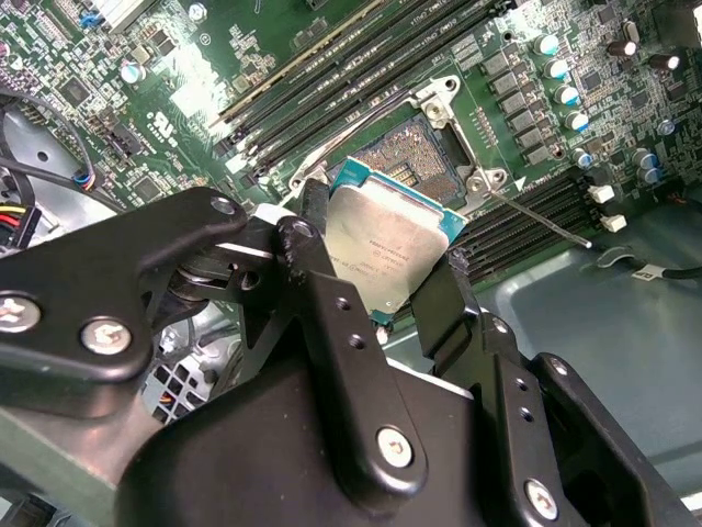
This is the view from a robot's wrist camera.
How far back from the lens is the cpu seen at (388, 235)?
Around 5.6 inches
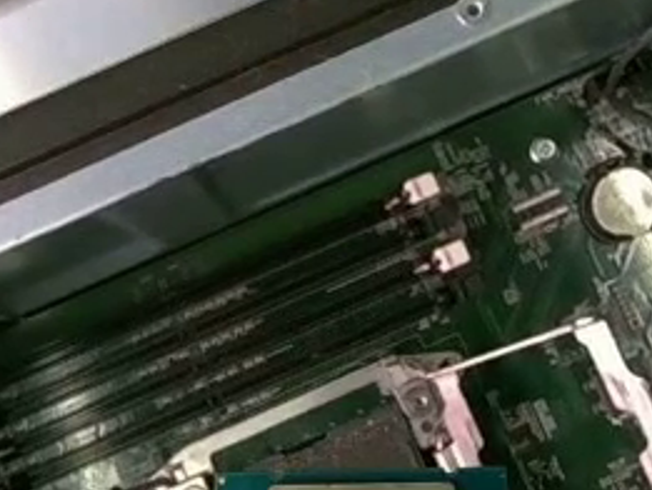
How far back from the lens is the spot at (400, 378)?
Around 11.3 inches
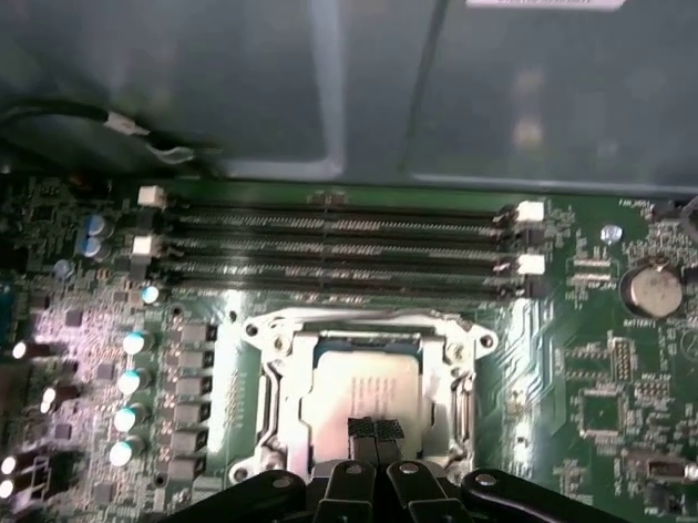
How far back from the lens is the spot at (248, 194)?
Around 7.4 inches
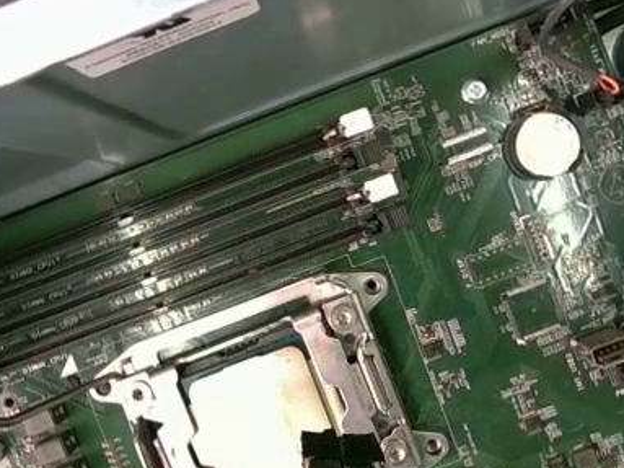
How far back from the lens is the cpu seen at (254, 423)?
Around 8.0 inches
